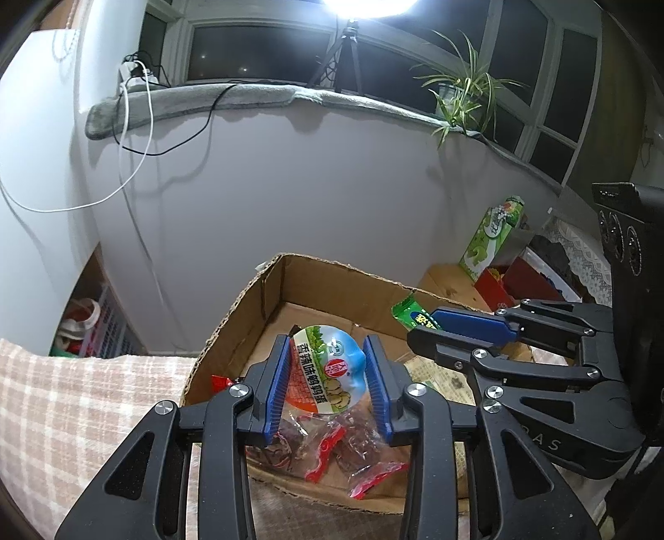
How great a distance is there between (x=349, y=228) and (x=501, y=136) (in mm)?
1624

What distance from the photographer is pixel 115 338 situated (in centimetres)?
51.6

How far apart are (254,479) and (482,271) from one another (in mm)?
834

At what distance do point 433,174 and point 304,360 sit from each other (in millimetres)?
599

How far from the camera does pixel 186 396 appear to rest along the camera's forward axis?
4.37 inches

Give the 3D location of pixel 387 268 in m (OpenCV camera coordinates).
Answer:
(0.179, -0.021, 0.742)

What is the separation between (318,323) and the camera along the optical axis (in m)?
0.23

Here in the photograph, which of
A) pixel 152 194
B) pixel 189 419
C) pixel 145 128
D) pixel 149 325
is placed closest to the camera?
pixel 189 419

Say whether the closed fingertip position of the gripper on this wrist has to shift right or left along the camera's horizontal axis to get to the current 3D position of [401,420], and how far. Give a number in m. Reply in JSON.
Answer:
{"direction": "right", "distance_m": 0.023}

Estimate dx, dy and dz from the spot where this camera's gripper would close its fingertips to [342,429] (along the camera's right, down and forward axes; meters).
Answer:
(0.009, 0.054, -0.002)

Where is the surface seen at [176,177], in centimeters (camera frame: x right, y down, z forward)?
(-29.7, -19.3, 41.1)

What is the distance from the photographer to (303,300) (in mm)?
243

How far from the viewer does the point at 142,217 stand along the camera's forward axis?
1.438 ft

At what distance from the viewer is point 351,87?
450 millimetres

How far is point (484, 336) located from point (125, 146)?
0.59 meters

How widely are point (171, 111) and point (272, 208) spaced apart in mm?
297

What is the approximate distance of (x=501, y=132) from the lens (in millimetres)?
1266

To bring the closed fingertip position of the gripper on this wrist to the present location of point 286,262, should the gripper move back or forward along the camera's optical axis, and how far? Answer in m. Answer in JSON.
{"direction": "forward", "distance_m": 0.088}

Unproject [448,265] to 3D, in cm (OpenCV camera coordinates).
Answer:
(42.2, -3.7, 82.0)

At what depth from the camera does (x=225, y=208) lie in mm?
489

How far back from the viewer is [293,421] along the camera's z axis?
132 mm

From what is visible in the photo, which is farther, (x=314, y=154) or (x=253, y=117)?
(x=314, y=154)

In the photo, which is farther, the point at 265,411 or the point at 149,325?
the point at 149,325

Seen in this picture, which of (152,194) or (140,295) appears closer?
(152,194)

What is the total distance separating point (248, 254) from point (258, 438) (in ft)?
1.81

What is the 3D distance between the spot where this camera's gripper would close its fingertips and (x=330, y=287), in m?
0.10

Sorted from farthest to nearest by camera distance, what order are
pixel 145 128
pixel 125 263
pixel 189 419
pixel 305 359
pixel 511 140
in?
pixel 511 140 → pixel 125 263 → pixel 145 128 → pixel 305 359 → pixel 189 419
